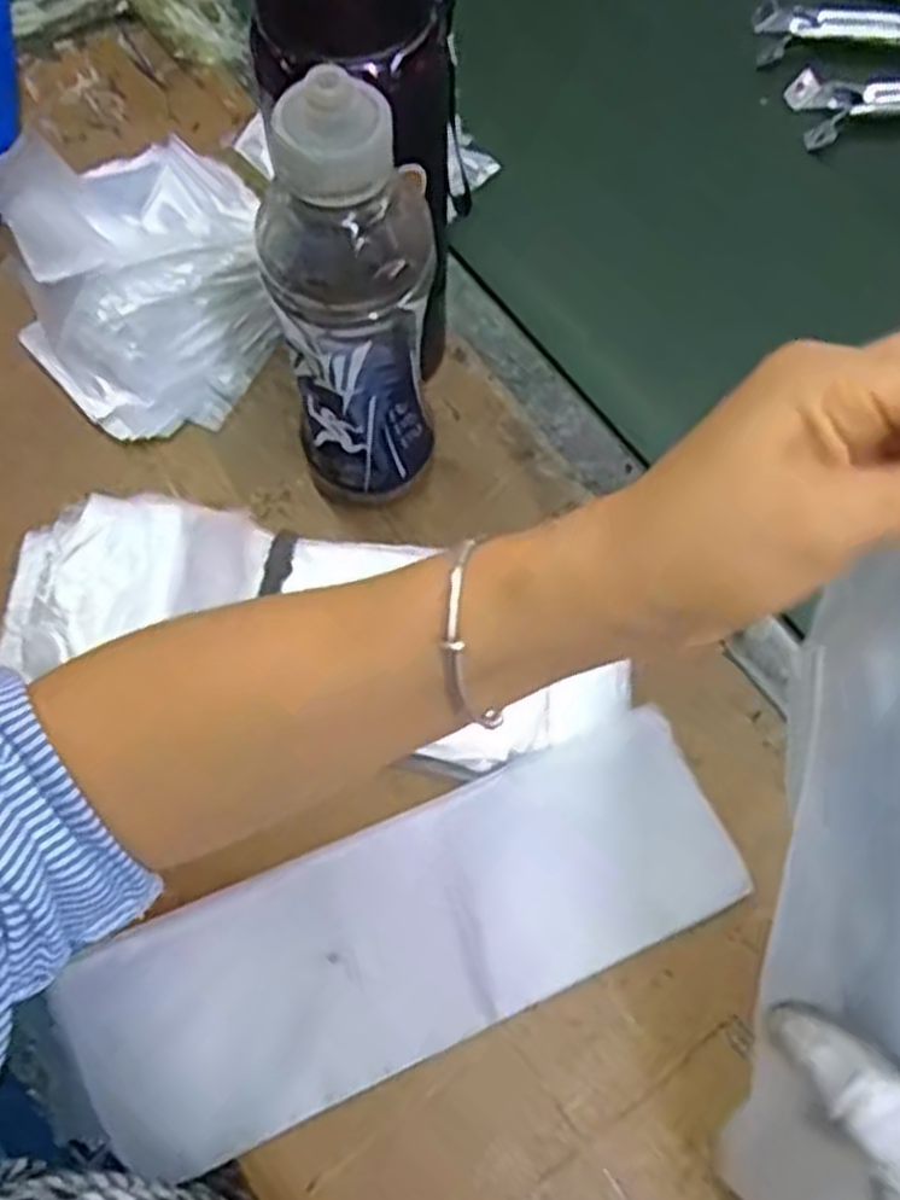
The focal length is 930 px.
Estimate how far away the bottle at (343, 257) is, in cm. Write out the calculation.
Endpoints: (321, 66), (382, 501)
Physical size ≈ 19.3 cm
Size in pixels = √((382 − 321)² + (501 − 66)²) = 439 px
Distance = focal length × physical size ÷ size in pixels = 930 × 19.3 ÷ 439 = 40.9 cm
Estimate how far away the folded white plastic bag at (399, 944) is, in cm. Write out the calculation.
Endpoints: (88, 1096), (702, 789)
Physical size ≈ 29.8 cm
Size in pixels = √((702 − 88)² + (1096 − 789)²) = 686 px
Distance = focal length × physical size ÷ size in pixels = 930 × 29.8 ÷ 686 = 40.4 cm
